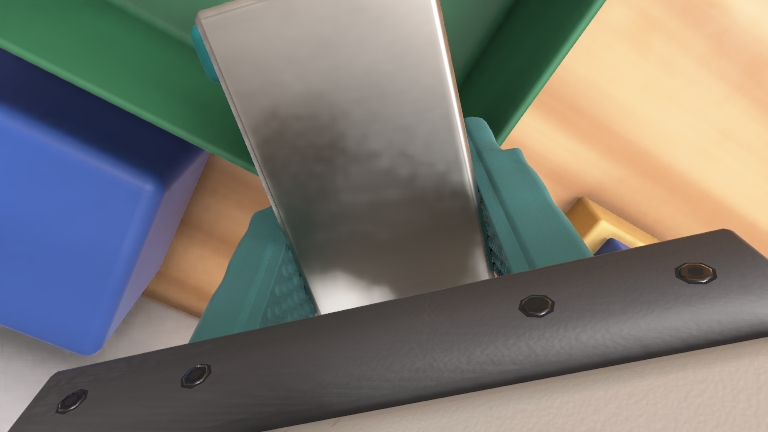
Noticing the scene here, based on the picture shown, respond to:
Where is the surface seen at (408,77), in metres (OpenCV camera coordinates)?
(0.005, -0.030, 0.107)

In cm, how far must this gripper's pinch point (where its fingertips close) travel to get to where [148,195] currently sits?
10.9

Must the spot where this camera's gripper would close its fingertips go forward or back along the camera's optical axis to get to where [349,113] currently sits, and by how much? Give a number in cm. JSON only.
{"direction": "back", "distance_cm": 7.5}

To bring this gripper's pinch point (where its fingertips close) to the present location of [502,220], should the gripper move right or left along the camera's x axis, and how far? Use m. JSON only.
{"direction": "right", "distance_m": 0.024}

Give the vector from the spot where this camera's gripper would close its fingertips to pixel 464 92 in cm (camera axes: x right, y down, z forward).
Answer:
(4.0, -4.8, 7.7)

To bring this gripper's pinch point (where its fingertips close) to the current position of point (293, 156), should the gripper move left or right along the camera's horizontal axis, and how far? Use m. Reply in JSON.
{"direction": "left", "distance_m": 0.024}

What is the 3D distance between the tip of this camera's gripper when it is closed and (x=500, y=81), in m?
0.071

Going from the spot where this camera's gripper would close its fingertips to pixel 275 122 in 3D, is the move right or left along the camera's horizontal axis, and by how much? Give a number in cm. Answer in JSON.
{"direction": "left", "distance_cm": 2.7}

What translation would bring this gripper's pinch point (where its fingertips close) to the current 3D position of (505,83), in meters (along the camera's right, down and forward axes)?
(0.049, -0.039, 0.025)

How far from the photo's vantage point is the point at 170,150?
0.239 m

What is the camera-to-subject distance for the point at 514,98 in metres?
0.193

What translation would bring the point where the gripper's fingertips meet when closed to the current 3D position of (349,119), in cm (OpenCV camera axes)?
(-1.0, -0.4, -7.4)

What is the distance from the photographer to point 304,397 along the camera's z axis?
6.4 centimetres

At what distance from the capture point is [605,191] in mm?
311

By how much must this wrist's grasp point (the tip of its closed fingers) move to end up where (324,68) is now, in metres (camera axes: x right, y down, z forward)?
(-0.015, -0.014, -0.079)

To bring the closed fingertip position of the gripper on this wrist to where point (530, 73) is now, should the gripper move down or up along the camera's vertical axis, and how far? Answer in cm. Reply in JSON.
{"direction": "up", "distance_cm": 3.7}

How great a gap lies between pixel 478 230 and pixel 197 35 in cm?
8.4

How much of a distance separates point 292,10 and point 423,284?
7.3 centimetres

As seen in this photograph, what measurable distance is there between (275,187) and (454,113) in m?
0.045

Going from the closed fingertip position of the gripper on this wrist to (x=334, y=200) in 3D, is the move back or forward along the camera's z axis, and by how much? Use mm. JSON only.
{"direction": "back", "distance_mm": 65}
